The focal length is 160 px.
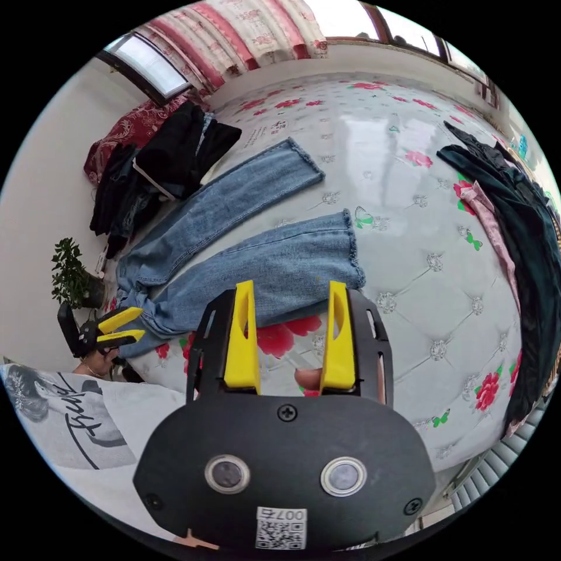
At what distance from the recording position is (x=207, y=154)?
43.4 centimetres

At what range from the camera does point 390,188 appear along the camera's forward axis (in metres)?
0.265

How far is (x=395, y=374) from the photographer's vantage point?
0.189 meters

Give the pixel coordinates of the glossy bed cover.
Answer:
(380, 139)

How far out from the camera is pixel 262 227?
346 mm

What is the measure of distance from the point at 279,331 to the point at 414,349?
224 mm

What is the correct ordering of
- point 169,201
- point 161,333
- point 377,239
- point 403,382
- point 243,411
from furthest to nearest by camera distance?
point 169,201
point 161,333
point 377,239
point 403,382
point 243,411

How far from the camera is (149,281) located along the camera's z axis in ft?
1.383

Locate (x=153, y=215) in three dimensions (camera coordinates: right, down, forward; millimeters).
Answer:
(-618, -341, 611)

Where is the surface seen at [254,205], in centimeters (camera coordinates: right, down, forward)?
(-6.3, -19.4, 36.6)

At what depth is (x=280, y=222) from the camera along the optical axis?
332 millimetres

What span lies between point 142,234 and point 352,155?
0.934m

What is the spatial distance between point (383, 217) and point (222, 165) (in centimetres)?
58.6

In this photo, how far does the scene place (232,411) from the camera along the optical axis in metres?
0.044

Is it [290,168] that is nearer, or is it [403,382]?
[403,382]

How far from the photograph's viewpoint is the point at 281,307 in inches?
9.75

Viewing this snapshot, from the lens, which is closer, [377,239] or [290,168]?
[377,239]

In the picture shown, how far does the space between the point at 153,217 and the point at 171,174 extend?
34.3cm
